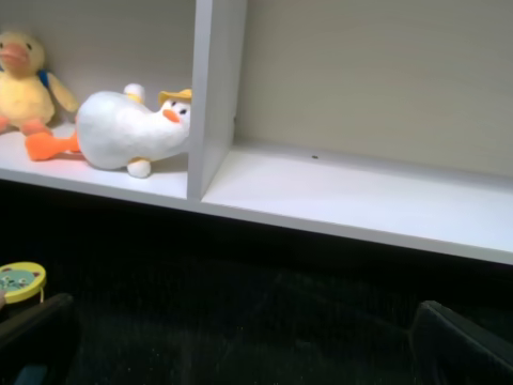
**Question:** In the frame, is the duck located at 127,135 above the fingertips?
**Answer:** yes

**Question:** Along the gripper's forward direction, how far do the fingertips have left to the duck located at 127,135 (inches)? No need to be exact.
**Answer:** 10 in

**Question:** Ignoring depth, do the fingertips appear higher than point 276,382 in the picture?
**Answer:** yes

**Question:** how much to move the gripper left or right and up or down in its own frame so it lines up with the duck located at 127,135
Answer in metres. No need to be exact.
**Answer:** 0.12 m to the left / 0.03 m down

